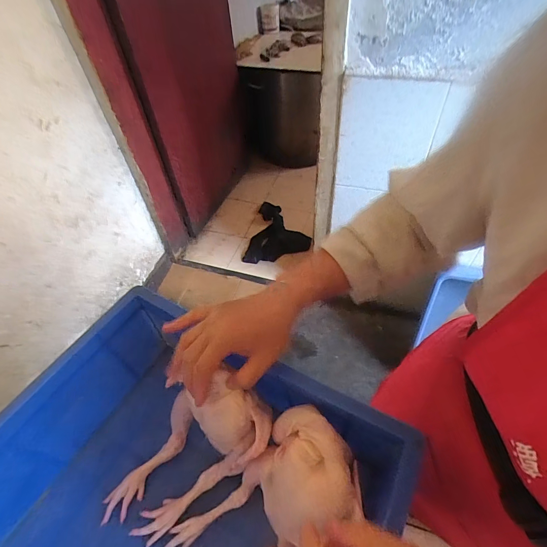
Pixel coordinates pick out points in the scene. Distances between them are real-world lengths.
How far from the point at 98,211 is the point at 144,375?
89.7 centimetres

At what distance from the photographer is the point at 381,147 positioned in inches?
39.65

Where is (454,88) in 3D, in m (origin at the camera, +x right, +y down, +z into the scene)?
(0.456, -0.466, 0.836)

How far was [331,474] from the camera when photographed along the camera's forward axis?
0.331 m

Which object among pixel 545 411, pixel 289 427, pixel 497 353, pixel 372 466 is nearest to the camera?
pixel 545 411

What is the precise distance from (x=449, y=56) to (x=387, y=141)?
0.243 meters

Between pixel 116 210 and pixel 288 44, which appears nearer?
pixel 116 210

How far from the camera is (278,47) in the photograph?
2300 millimetres

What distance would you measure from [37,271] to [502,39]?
140.8cm

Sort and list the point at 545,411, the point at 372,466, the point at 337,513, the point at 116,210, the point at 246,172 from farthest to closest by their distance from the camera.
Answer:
the point at 246,172
the point at 116,210
the point at 372,466
the point at 337,513
the point at 545,411

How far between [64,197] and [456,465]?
121.6 cm

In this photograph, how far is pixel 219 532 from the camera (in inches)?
15.94

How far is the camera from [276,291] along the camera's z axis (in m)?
0.385

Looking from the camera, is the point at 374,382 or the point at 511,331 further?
the point at 374,382

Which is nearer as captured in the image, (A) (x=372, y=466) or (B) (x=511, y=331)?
(B) (x=511, y=331)

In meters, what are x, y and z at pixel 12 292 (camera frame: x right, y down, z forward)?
(-0.786, 0.056, 1.003)

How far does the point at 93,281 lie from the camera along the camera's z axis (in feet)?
4.208

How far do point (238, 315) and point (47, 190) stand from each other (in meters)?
0.969

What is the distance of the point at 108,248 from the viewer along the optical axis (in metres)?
1.321

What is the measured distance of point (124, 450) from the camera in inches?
18.65

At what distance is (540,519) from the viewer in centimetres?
26.4

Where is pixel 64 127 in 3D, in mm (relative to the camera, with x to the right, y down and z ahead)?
(-636, -445, 1012)

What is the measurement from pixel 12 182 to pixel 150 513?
3.084 feet
